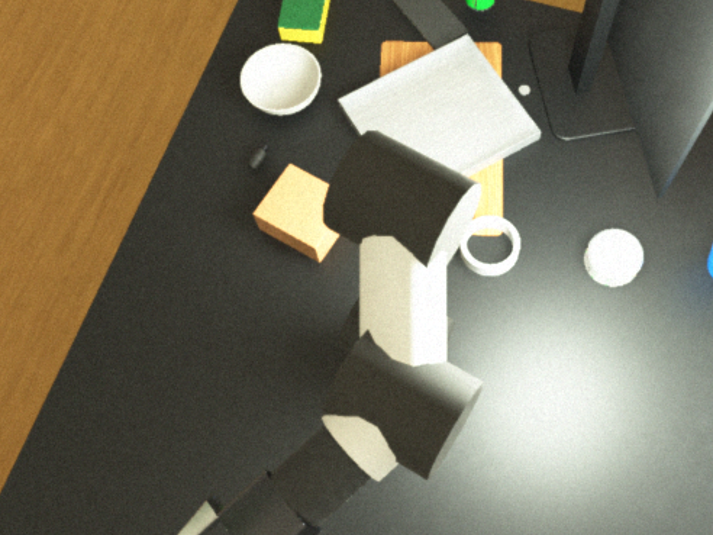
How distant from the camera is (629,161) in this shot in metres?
1.28

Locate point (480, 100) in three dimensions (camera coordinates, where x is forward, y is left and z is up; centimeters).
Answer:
(134.1, -21.0, 28.0)

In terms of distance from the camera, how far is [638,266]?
1167mm

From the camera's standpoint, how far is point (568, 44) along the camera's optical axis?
1366mm

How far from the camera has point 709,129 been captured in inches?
50.75

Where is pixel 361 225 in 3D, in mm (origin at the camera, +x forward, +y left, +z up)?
(757, -5, 40)

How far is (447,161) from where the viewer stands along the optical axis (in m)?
1.30

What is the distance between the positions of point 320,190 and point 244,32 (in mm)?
385

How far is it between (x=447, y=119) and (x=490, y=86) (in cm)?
9.9

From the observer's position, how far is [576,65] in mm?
1300

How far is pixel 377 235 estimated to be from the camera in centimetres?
75.2

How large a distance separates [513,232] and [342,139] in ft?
1.09

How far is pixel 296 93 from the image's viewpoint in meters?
1.38

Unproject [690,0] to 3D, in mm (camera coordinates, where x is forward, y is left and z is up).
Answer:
(910, -385, 307)

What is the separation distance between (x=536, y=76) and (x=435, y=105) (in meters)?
0.18

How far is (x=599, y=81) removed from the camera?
1.33 metres
